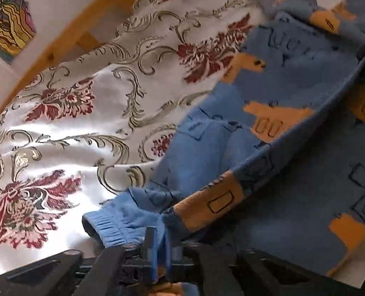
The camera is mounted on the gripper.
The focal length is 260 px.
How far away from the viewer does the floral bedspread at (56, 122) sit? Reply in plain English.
It's roughly 16.4 inches from the lens.
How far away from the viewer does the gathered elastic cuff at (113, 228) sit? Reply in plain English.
It's roughly 6.7 inches from the lens.
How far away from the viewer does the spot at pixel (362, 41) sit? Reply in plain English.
It's roughly 7.4 inches from the lens.
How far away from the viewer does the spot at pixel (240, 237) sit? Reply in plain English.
It's roughly 6.5 inches from the lens.
